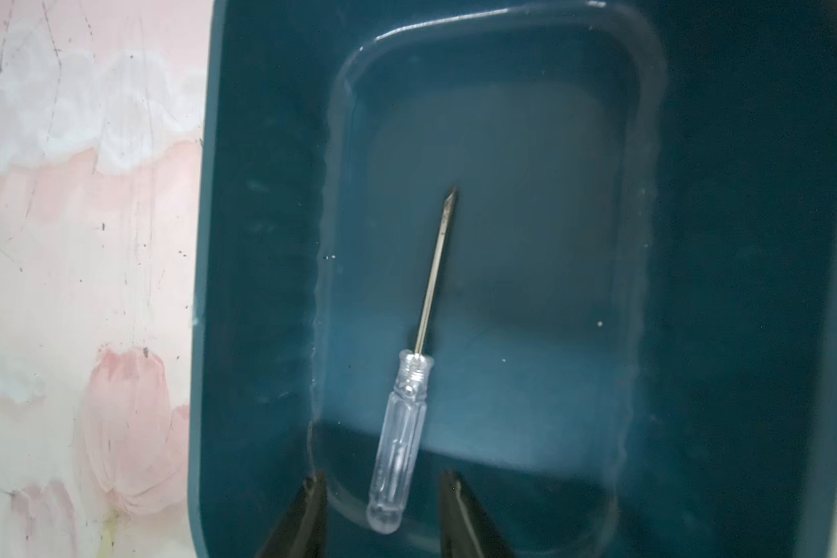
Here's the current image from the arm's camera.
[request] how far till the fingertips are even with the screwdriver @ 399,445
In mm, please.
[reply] 50 mm ahead.
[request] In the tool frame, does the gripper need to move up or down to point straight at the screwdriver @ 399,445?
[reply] Go down.
